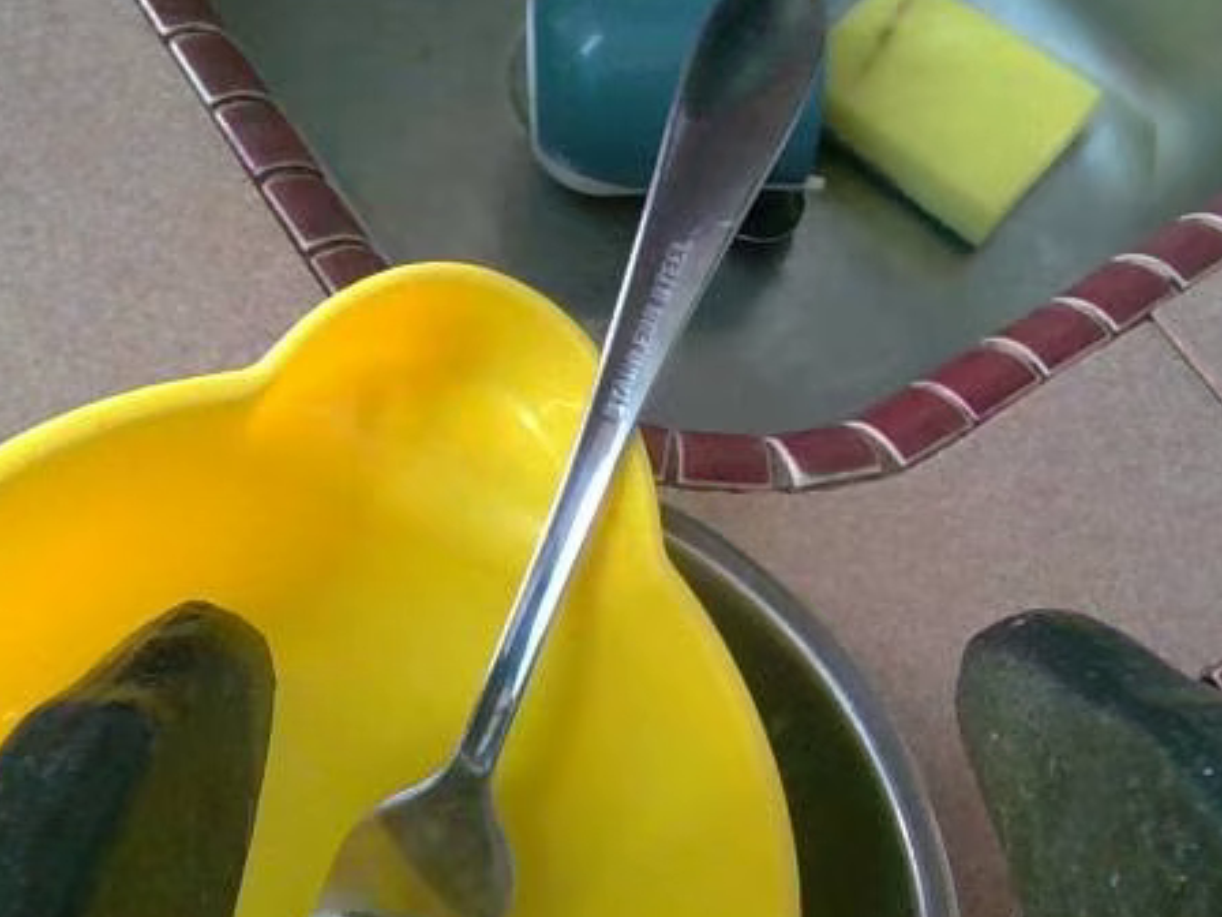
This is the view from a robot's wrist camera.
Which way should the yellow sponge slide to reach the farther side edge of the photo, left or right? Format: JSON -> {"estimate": "left"}
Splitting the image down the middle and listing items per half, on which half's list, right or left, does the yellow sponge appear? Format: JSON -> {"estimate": "right"}
